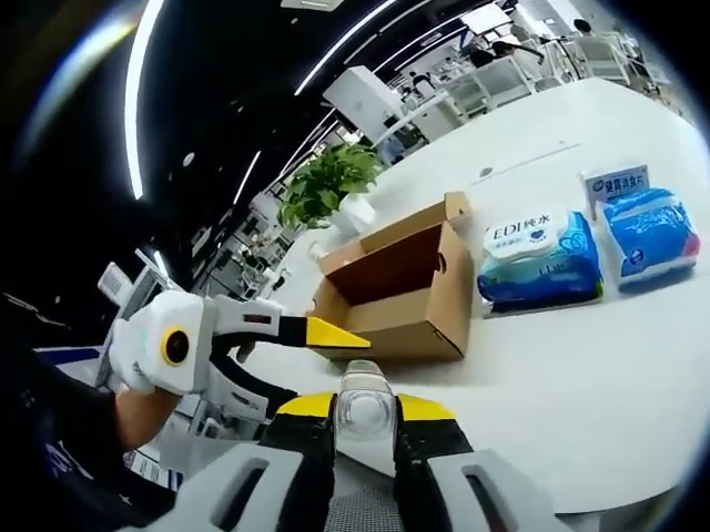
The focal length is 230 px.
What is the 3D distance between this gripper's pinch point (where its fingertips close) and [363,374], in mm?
15

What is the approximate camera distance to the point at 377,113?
14.195 feet

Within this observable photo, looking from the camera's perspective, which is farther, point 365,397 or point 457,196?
point 457,196

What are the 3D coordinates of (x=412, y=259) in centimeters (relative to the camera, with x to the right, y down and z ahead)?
(7.1, -4.1, 36.0)

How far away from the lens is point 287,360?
589mm

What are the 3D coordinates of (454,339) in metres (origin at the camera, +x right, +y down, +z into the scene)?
(0.092, 0.057, 0.232)

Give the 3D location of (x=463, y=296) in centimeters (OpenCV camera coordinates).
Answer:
(11.7, 1.3, 26.9)

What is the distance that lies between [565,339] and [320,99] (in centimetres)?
636.9

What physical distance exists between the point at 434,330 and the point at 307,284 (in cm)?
71.5

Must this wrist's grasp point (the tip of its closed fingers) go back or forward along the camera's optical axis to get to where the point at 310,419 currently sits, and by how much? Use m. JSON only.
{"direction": "back", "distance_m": 0.053}

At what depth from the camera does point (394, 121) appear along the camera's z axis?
434.0cm

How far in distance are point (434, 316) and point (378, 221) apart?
22.81 inches

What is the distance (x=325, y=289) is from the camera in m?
0.484

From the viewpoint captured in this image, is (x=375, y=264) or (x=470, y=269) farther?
(x=375, y=264)

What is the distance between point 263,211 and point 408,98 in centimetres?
469.2

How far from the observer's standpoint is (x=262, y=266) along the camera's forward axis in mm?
5648

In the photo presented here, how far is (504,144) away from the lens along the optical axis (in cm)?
46.6

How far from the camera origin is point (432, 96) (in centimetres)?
362.5

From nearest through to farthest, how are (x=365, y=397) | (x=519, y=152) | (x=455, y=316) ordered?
(x=365, y=397) < (x=455, y=316) < (x=519, y=152)

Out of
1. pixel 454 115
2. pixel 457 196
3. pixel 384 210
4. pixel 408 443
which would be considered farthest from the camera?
pixel 454 115

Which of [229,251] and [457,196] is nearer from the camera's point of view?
[457,196]

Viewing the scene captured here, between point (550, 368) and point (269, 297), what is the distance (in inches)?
53.49

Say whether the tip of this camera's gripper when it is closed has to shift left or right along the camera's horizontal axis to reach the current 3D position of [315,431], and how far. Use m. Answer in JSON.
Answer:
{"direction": "left", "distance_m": 0.029}

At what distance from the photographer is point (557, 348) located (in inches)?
6.70

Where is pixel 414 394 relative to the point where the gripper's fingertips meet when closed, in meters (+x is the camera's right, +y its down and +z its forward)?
(0.048, 0.080, 0.141)

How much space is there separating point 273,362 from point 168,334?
0.611m

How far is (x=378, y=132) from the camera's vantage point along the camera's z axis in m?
4.685
